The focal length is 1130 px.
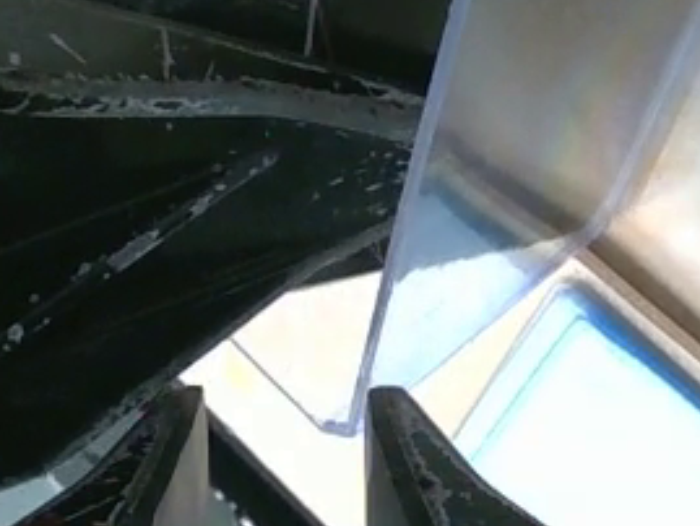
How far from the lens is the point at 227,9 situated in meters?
0.139

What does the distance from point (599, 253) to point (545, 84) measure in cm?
5.9

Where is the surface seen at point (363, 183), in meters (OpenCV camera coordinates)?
(0.001, -0.009, 0.134)

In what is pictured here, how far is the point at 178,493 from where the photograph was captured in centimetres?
11.0

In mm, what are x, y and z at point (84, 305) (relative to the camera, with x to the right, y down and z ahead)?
(-29, 5, 123)

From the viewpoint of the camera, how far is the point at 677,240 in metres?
0.179

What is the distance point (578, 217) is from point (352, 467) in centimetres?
14.1

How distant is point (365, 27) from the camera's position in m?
0.160

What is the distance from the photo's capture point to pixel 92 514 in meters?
0.097

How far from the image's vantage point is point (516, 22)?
0.127m

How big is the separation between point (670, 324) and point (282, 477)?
0.566 ft

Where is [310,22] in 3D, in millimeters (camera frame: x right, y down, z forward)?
(-5, -32, 152)

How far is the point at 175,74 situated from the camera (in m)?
0.113

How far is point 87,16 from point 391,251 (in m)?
0.047

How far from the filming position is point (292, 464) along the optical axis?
32.4 cm

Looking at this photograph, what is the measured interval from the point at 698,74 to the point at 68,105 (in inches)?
3.83

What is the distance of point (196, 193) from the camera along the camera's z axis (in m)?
0.122
